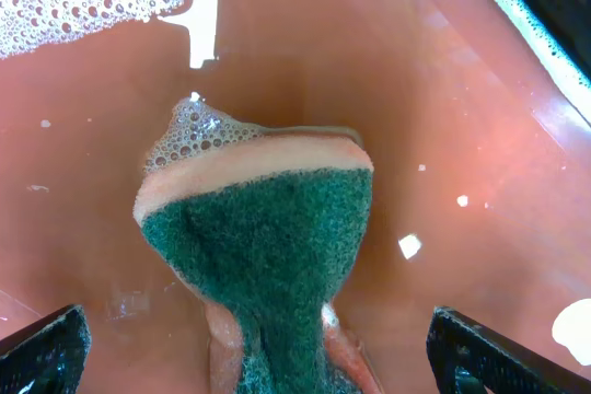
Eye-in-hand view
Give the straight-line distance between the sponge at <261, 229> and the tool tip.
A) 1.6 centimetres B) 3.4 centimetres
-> B) 3.4 centimetres
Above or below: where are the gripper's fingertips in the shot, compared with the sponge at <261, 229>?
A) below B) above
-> A) below
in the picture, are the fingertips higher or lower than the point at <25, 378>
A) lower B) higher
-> B) higher
